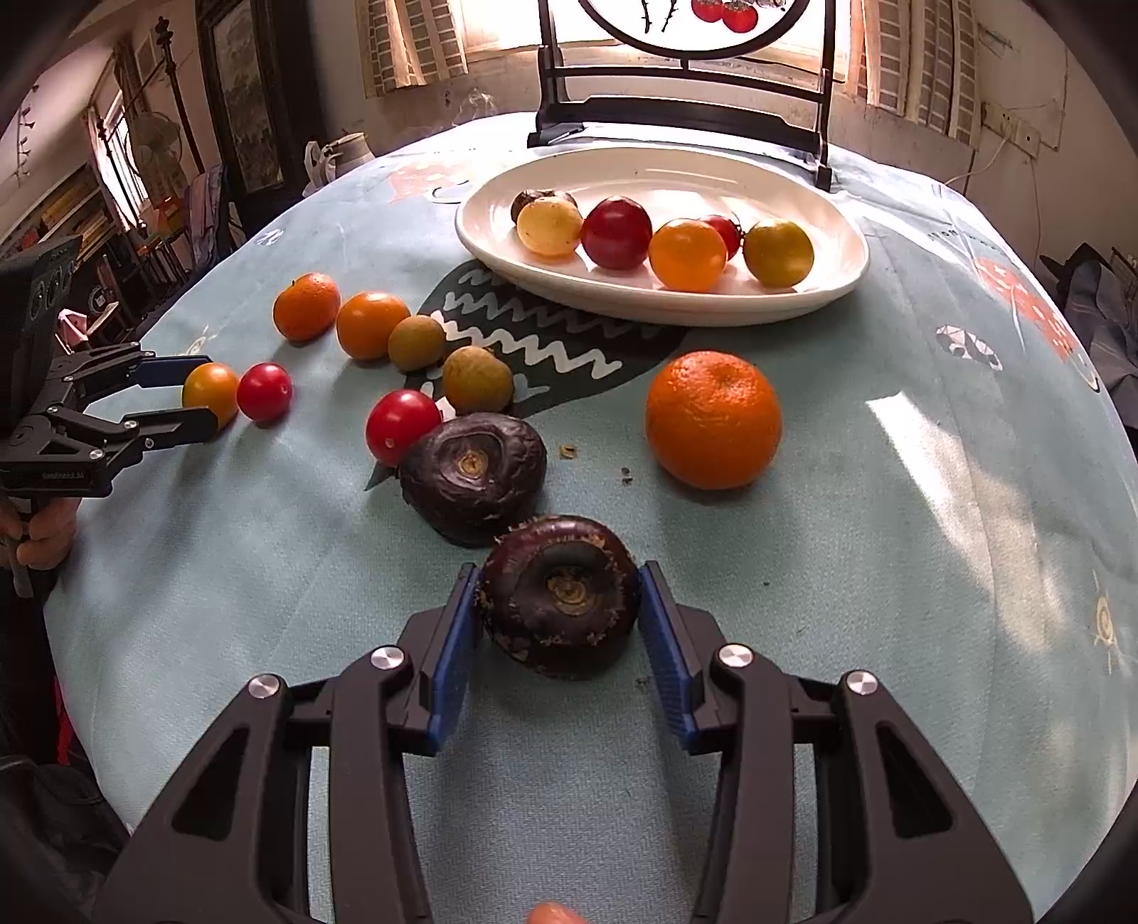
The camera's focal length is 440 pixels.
Query: How broad is the dark purple round fruit at [559, 591], in cm? Round it. Return JSON.
Result: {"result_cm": 4}
Query: distance from camera to the red tomato at [405, 415], in cm? Round it. Return JSON.
Result: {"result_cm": 14}
Query: How far away does the white plate sit from the point where this was shot, in cm? Round it. Return JSON.
Result: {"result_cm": 30}
